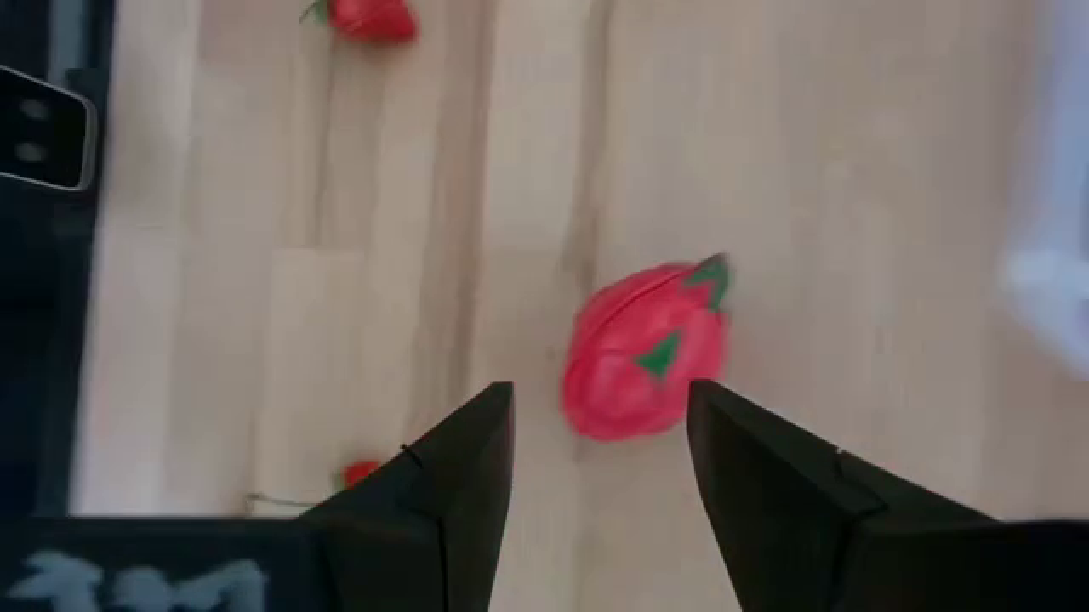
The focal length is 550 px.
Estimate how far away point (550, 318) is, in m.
0.217
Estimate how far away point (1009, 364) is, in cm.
19.1
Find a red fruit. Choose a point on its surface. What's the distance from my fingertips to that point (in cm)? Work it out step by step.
Where the fingertips would meet: pixel (600, 404), depth: about 10.9 cm
Red fruit: pixel (649, 342), depth: about 16.6 cm
Ahead = object depth - fingertip depth = 16.6 - 10.9 = 5.7 cm
Right of the fingertips: about 2.0 cm
Down from the fingertips: about -0.9 cm
Straight-line distance = sqrt(ahead^2 + right^2 + down^2) = sqrt(5.7^2 + 2.0^2 + (-0.9)^2) = 6.1 cm
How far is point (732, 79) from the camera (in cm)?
20.9
